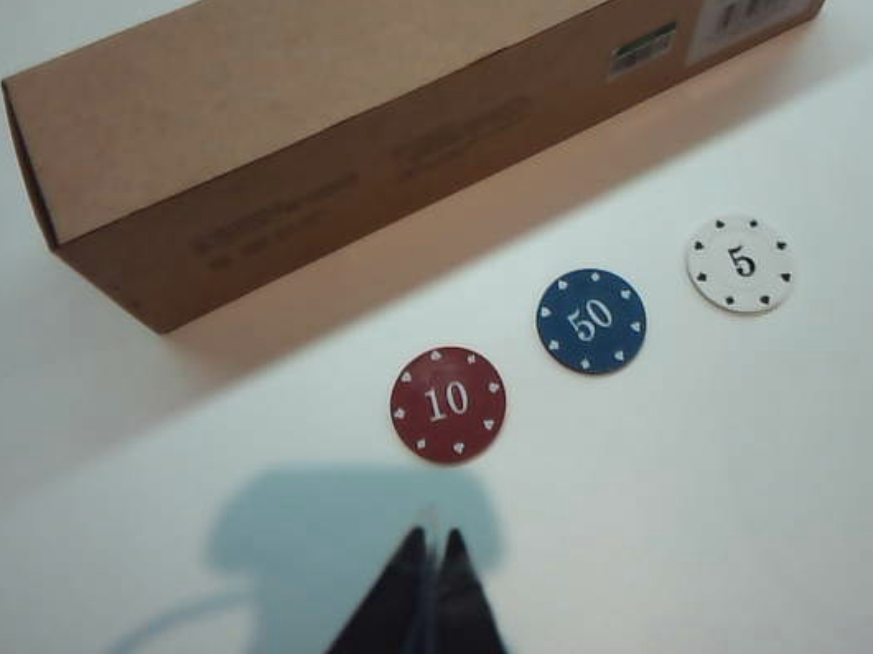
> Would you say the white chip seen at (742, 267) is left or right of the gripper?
Looks like right.
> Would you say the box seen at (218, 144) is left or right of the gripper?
Looks like left.
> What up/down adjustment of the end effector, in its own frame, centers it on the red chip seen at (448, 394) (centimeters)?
It's 8.2 cm down in the gripper's frame.
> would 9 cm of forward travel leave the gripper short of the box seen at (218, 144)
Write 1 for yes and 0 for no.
1
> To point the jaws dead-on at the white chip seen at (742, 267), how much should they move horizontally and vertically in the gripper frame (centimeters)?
Shift 9.4 cm right and 5.5 cm down.
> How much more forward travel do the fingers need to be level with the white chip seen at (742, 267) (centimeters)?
Around 17.3 cm to go.
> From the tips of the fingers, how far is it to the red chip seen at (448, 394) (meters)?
Around 0.157 m, I'd say.
